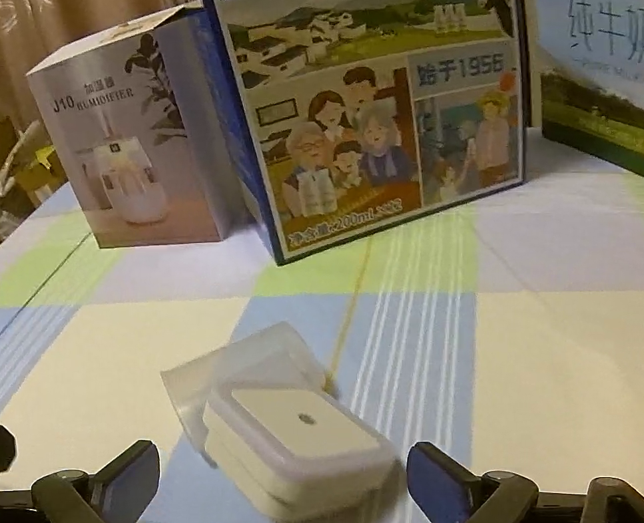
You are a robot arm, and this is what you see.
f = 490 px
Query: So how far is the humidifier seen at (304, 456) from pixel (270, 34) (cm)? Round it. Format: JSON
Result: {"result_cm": 23}
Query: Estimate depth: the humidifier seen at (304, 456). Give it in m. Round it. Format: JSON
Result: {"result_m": 0.16}
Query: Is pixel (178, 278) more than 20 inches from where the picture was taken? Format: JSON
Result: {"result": false}
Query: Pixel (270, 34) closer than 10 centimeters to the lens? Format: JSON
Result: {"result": false}
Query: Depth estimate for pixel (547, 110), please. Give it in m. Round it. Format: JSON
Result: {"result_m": 0.45}
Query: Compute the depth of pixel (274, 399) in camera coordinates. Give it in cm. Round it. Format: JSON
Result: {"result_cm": 19}
